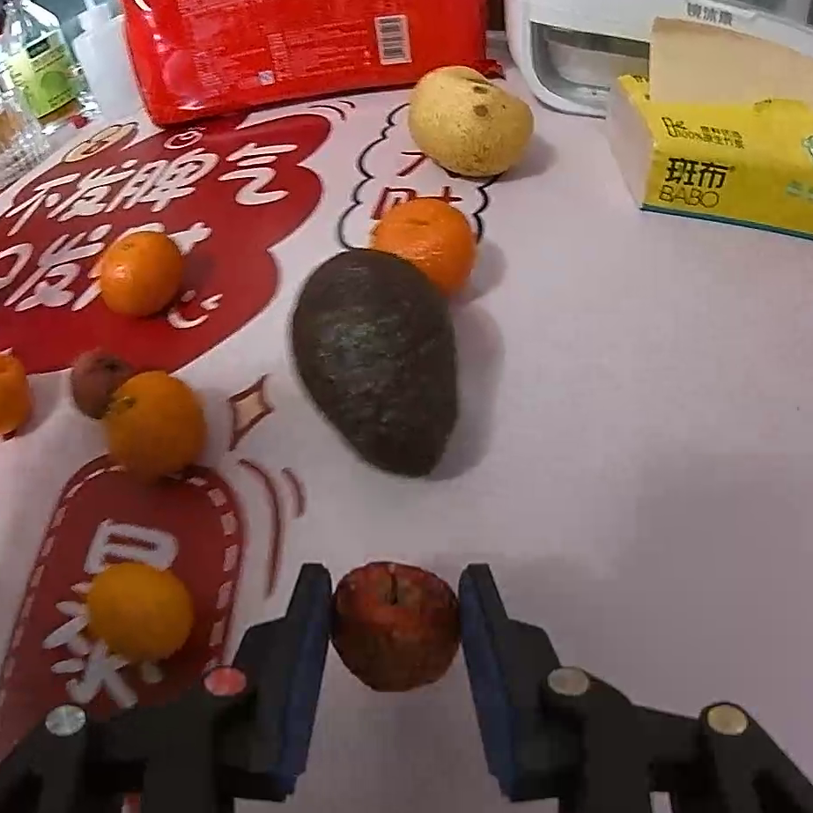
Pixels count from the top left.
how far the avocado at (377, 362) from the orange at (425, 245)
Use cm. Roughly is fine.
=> 7 centimeters
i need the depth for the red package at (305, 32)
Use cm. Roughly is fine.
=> 31 centimeters
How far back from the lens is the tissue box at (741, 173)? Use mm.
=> 214 millimeters
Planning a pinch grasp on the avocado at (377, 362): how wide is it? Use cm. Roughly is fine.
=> 5 centimeters
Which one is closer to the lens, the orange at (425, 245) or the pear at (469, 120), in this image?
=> The orange
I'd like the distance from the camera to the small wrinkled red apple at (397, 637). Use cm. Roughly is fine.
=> 11 centimeters
